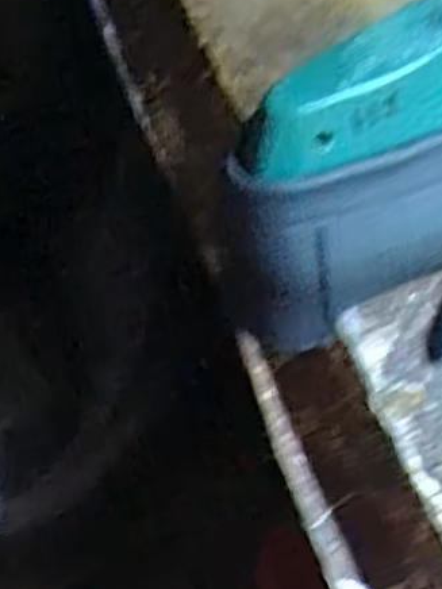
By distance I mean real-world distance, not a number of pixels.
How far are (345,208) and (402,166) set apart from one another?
0.091ft

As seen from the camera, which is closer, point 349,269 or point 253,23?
point 349,269

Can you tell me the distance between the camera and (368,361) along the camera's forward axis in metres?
0.368

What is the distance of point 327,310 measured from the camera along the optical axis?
363 mm

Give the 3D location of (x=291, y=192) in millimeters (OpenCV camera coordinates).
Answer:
(26, -38, 323)

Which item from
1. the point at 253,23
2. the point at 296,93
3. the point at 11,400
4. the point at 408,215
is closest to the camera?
the point at 296,93

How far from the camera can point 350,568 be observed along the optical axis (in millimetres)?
373

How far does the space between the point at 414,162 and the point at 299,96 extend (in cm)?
5.8

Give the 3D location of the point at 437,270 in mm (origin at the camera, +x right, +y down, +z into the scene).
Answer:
(96, -10, 386)

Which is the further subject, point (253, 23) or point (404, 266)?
point (253, 23)

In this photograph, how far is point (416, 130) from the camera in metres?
0.333

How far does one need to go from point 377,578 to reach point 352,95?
0.669 feet

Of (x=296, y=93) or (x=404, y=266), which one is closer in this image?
(x=296, y=93)

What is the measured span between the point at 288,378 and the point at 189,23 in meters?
0.200

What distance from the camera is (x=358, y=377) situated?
37.7 centimetres

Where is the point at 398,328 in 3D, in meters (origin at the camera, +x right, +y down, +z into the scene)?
(0.077, 0.015, 0.377)

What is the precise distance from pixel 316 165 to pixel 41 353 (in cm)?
44.7

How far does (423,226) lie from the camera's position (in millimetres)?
355

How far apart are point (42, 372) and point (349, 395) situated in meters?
0.385

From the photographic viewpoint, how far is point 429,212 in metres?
0.354

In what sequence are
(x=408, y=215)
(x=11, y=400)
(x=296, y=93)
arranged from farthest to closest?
(x=11, y=400) → (x=408, y=215) → (x=296, y=93)

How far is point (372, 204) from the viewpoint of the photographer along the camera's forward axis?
34.0cm

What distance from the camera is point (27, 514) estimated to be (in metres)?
0.679
